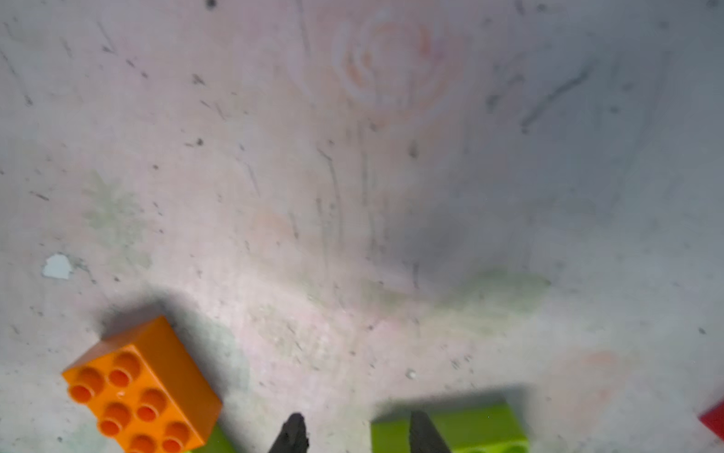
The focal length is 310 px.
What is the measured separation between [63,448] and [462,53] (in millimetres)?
235

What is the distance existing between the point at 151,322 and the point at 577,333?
0.576 feet

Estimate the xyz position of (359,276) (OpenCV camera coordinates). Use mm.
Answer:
(-1, 19, 122)

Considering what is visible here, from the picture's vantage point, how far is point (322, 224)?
117mm

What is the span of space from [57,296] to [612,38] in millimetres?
220

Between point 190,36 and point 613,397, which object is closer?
point 190,36

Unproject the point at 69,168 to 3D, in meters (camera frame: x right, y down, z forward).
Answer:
(-0.105, -0.019, 0.108)

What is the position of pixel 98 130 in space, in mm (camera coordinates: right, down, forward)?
(-91, -31, 105)

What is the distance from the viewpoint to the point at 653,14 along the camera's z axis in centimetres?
10.5

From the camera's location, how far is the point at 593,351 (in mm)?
135

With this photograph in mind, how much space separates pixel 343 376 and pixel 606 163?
0.127 m

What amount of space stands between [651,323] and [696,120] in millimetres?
75

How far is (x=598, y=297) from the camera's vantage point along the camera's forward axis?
0.422 ft

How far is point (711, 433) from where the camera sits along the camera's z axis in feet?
0.489

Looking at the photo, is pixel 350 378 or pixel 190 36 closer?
pixel 190 36

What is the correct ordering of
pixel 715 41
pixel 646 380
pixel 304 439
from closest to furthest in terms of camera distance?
pixel 304 439 → pixel 715 41 → pixel 646 380

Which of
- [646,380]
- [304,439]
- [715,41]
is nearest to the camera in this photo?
[304,439]

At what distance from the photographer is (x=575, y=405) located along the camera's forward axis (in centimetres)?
14.2

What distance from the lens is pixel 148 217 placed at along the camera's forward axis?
0.113 meters

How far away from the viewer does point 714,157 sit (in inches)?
4.58

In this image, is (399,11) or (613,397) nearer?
(399,11)

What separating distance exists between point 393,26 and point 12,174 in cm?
14.2

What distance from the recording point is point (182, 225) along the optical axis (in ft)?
0.375
